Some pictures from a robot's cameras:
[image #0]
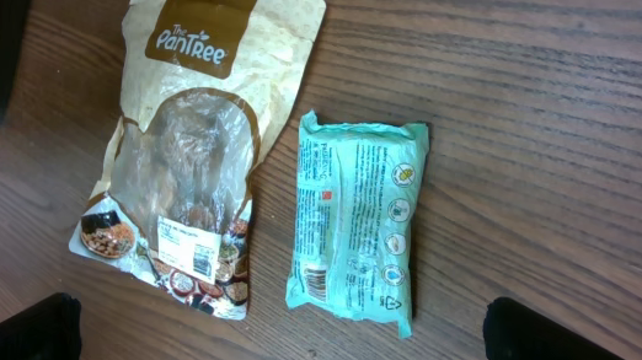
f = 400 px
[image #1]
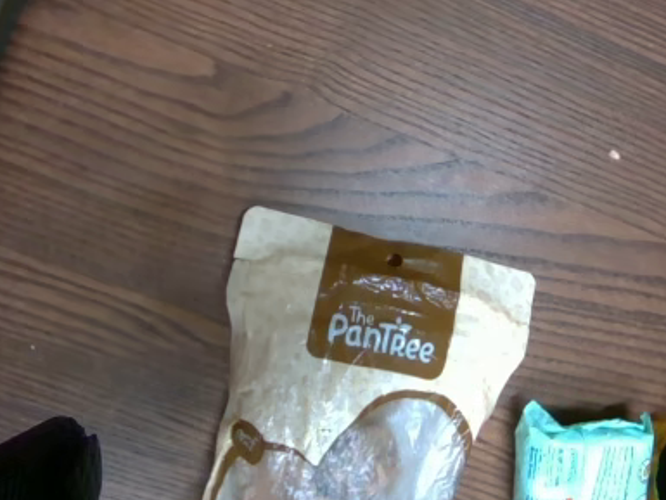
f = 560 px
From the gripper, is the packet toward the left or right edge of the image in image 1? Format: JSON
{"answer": "right"}

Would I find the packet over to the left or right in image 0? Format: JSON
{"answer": "left"}

